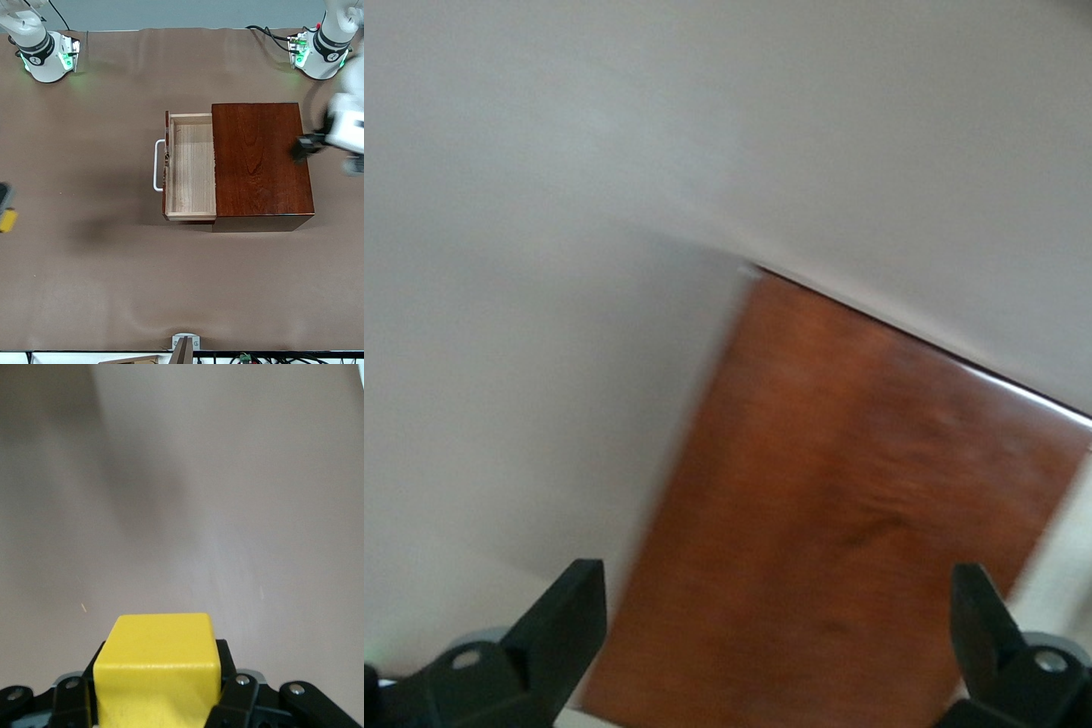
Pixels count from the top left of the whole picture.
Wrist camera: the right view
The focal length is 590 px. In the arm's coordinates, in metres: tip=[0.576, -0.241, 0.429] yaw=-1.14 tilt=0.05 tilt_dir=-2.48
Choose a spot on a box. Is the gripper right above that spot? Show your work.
Box: pixel (855, 502)
Spot straight below the gripper: (795, 416)
Gap right in the image ≈ 0.040 m
Gap up in the image ≈ -0.060 m
Image right, in the arm's axes = (cos(yaw), sin(yaw)) = (cos(-1.14), sin(-1.14)) = (0.418, -0.909)
Image up, in the arm's axes = (-sin(yaw), cos(yaw)) = (0.909, 0.418)
Move = gap right × image right + gap up × image up = 0.040 × (0.418, -0.909) + (-0.060) × (0.909, 0.418) = (-0.038, -0.061) m
New position = tip + move = (0.576, -0.241) + (-0.038, -0.061) = (0.538, -0.302) m
Length of the move = √((-0.038)² + (-0.061)²) = 0.072 m
Lined up (within 0.02 m)? 0.072 ≥ 0.02, so no
